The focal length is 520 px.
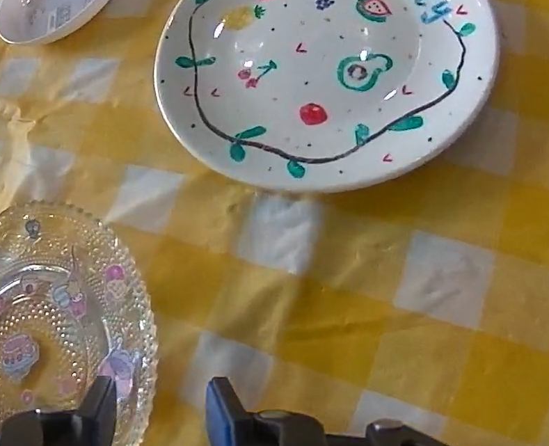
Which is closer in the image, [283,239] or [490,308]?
[490,308]

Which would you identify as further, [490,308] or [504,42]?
[504,42]

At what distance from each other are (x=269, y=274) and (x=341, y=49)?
95 mm

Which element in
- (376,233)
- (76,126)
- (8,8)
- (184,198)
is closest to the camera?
(376,233)

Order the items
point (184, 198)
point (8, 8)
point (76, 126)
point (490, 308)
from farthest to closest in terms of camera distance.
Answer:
point (8, 8) → point (76, 126) → point (184, 198) → point (490, 308)

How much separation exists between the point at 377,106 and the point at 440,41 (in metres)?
0.040

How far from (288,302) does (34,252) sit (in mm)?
117

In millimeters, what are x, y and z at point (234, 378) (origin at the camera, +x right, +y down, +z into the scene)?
(-13, 54, 177)

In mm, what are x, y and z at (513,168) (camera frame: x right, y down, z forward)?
(87, -21, 175)

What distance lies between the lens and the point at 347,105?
0.196 metres

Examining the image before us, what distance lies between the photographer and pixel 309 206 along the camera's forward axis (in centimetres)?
19.2

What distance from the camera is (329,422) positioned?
0.163m

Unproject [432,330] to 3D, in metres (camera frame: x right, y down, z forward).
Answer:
(0.053, 0.034, 0.165)

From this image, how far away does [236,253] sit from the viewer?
19.4cm

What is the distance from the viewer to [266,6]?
226mm

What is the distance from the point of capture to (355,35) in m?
0.205

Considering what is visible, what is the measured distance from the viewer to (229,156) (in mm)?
195

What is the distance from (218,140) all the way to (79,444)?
0.138 m

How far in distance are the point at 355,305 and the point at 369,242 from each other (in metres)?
0.023

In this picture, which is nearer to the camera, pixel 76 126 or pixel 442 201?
pixel 442 201

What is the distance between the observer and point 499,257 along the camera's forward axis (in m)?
0.166

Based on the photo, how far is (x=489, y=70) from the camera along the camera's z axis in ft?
0.573

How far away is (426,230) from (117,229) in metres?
0.125
